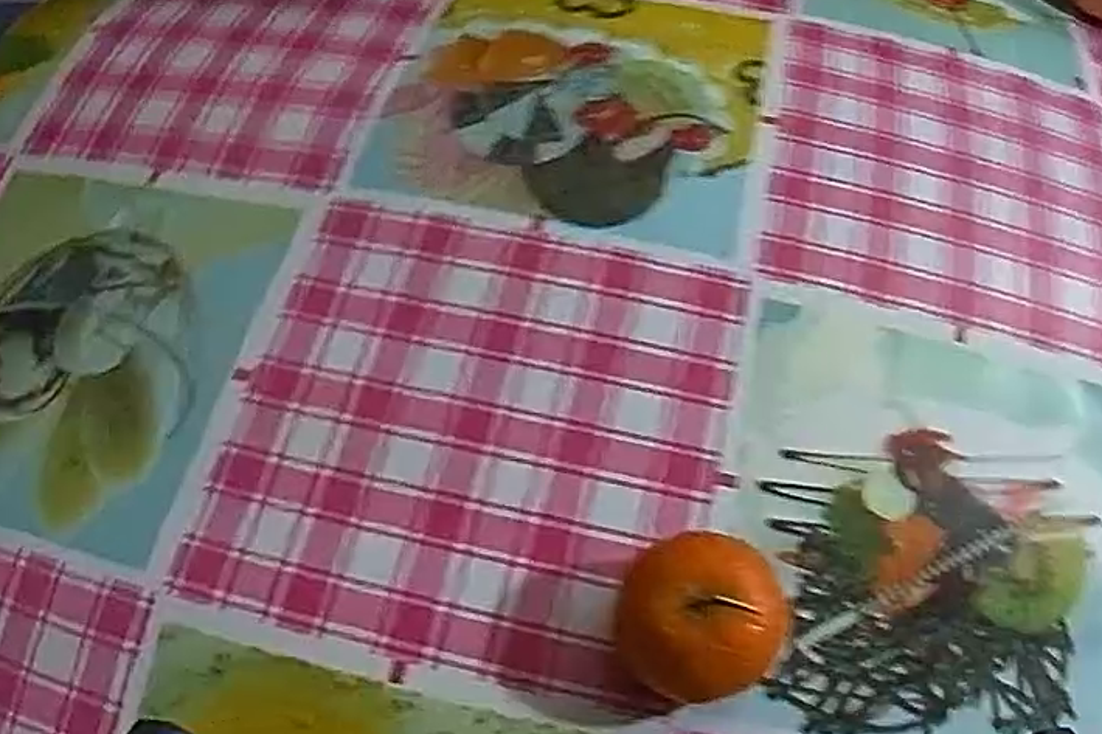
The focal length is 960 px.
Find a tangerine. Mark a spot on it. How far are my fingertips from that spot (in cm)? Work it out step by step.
Where the fingertips would meet: at (594, 698), depth ≈ 13.1 cm
Tangerine: at (703, 619), depth ≈ 18.7 cm
Ahead = object depth - fingertip depth = 18.7 - 13.1 = 5.6 cm
Right of the fingertips ≈ 2.2 cm
Down from the fingertips ≈ -0.1 cm
Distance = √(ahead² + right² + down²) = √(5.6² + 2.2² + (-0.1)²) = 6.0 cm
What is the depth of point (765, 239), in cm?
26.6
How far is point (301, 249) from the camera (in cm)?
25.7
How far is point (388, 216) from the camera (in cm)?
26.3
